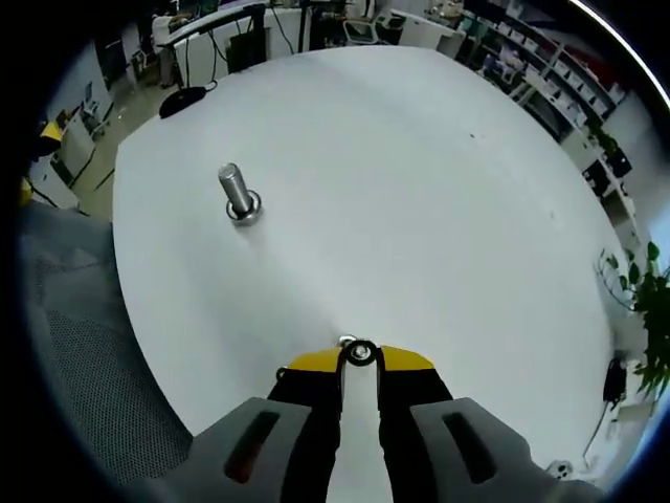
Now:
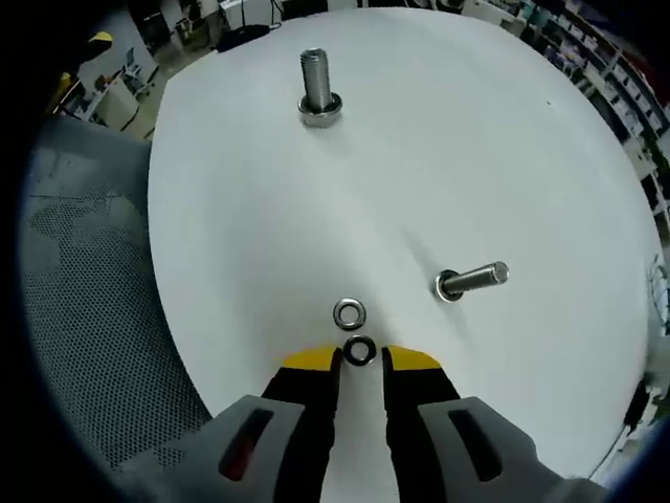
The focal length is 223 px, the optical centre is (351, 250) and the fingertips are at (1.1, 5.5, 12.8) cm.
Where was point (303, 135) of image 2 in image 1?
[233, 234]
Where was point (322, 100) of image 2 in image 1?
[244, 204]
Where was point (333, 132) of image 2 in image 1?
[258, 227]
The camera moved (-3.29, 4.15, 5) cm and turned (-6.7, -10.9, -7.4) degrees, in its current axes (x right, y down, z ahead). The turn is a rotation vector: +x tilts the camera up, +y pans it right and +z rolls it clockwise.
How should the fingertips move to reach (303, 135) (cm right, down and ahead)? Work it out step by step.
In image 1: (233, 234)
Lens distortion: too large to triangulate
Depth by eye ≈ 16.1 cm
Right of the camera ≈ -4.0 cm
Down from the camera ≈ -9.4 cm
From the fingertips = (right, down, depth) - fingertips = (-4.0, -9.4, 16.1) - (1.1, 5.5, 12.8) = (-5.1, -14.9, 3.3) cm
If I closed now, would that point be between the fingertips? no
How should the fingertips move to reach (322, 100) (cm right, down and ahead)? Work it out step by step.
In image 1: (244, 204)
Lens distortion: too large to triangulate
Depth by eye ≈ 14.2 cm
Right of the camera ≈ -2.2 cm
Down from the camera ≈ -11.6 cm
From the fingertips = (right, down, depth) - fingertips = (-2.2, -11.6, 14.2) - (1.1, 5.5, 12.8) = (-3.3, -17.1, 1.4) cm
If I closed now, would that point be between the fingertips? no
